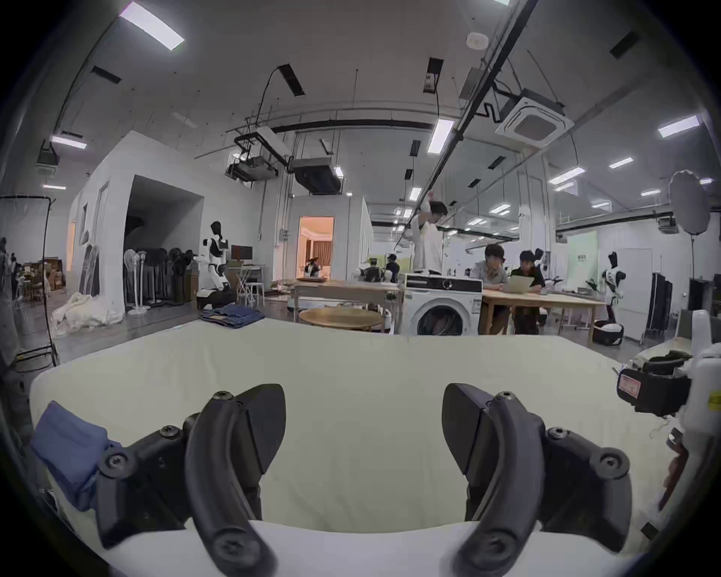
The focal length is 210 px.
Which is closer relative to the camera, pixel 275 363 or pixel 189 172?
pixel 275 363

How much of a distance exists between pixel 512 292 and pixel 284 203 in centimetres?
623.2

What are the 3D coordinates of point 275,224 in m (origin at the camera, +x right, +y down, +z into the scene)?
(-2.451, -1.879, 5.688)

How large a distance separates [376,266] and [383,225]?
6.381m

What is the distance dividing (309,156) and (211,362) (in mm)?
8074

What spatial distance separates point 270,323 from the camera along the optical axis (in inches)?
38.43

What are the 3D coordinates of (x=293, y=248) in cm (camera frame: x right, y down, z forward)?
(-211.8, -127.5, 641.0)

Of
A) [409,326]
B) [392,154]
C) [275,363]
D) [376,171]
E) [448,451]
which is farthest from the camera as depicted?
[376,171]

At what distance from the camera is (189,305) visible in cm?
329.5

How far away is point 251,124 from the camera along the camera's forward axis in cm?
351.8

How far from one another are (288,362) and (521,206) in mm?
7868

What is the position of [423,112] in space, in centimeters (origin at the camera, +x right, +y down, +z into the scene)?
(129.2, -362.7, 328.6)

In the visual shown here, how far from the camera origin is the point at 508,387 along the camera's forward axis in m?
0.463

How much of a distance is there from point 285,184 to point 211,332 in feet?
20.719

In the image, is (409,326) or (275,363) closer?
(275,363)

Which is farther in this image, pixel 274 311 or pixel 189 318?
pixel 274 311

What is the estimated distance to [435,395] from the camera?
0.459 metres

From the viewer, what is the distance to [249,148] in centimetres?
418.1

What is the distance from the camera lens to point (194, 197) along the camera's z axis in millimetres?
3586

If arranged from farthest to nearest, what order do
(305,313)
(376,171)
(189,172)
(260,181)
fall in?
(376,171), (260,181), (189,172), (305,313)

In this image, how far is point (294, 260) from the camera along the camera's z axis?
6.440 m

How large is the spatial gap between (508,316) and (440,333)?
118.1cm

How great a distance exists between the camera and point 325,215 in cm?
629.7
